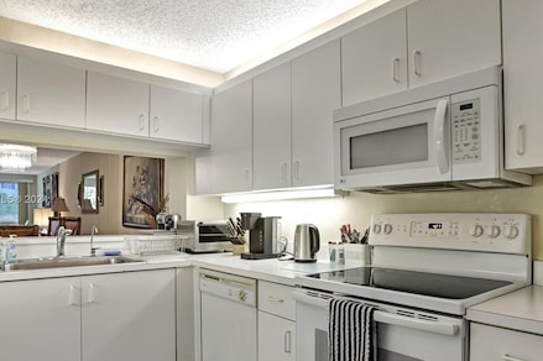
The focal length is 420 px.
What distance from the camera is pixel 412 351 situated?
1.41 meters

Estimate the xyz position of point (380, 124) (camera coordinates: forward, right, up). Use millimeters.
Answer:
(1978, 521, 267)

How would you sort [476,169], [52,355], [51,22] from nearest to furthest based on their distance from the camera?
[476,169]
[52,355]
[51,22]

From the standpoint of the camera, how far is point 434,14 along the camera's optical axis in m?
1.83

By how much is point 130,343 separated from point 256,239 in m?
1.01

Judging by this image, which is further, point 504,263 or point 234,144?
point 234,144

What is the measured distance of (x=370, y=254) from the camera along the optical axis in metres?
2.32

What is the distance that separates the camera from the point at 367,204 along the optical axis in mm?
2452

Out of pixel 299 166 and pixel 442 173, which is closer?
pixel 442 173

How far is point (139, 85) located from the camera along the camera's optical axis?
3030mm

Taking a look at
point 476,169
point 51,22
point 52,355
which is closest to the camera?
point 476,169

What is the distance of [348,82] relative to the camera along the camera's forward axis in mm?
2210

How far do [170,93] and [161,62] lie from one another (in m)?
0.46

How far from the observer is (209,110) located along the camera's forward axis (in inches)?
132

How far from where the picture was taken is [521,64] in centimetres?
154

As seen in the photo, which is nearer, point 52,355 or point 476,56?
point 476,56

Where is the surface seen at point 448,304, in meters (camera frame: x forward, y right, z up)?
(1.32, 0.58, -0.41)

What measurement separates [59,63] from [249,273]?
5.98ft

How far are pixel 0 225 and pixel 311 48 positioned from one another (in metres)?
2.36

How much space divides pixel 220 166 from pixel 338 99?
125 cm

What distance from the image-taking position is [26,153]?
2952 mm

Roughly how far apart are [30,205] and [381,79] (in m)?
2.54

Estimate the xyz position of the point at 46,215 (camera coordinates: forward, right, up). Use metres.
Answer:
(3.07, -1.63, -0.26)
